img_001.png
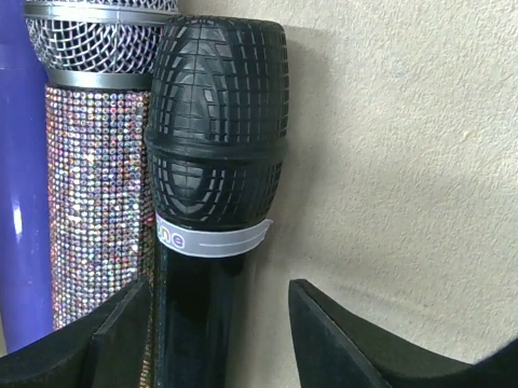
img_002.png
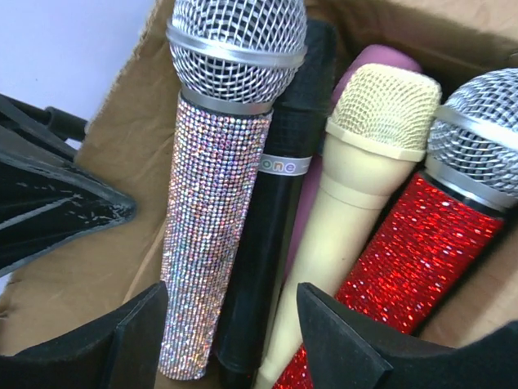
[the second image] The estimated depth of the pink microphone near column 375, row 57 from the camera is sixteen centimetres.
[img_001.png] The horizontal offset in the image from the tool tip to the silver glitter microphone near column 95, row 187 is four centimetres left.
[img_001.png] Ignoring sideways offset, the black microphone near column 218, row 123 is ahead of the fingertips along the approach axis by two centimetres.
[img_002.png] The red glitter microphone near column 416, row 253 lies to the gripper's right.
